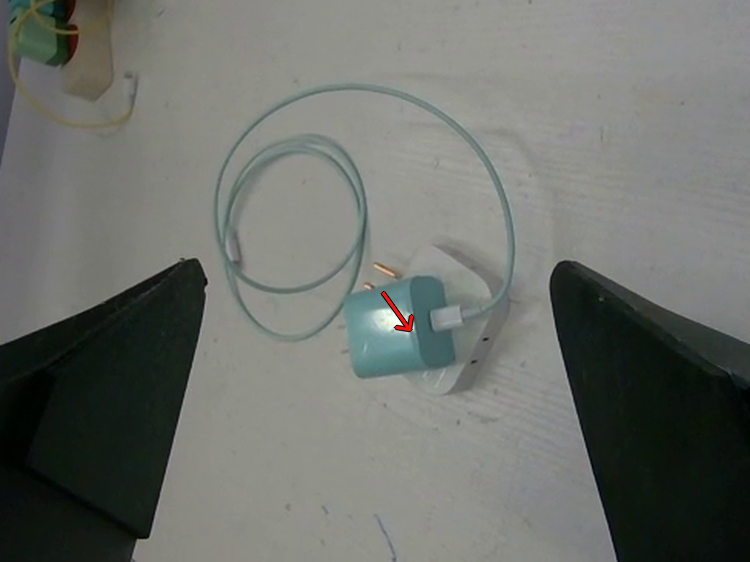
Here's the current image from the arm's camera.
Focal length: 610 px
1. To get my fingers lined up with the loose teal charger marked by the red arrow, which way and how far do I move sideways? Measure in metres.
right: 0.013
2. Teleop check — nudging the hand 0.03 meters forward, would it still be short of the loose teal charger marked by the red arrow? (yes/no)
Yes.
